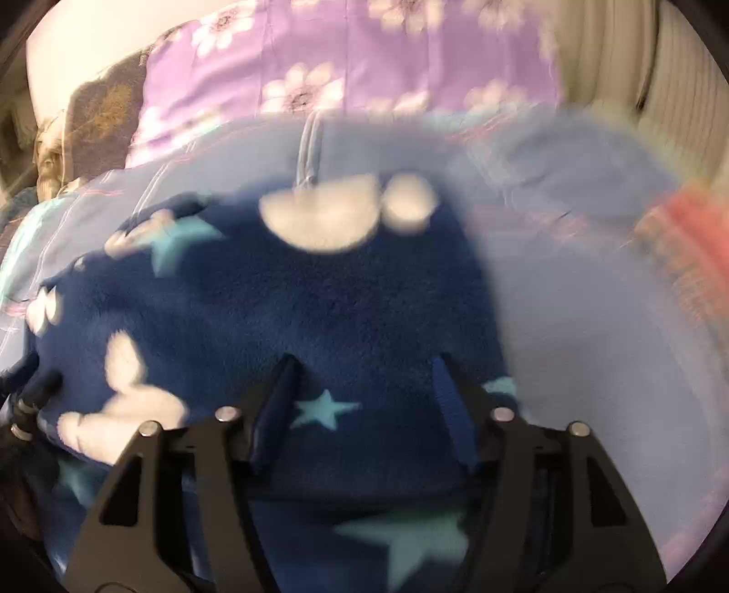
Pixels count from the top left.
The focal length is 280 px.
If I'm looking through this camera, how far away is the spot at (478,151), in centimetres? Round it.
around 42 cm

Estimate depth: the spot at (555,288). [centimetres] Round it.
around 14 cm

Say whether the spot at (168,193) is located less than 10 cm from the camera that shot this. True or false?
false

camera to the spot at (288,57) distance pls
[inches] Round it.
around 23 in

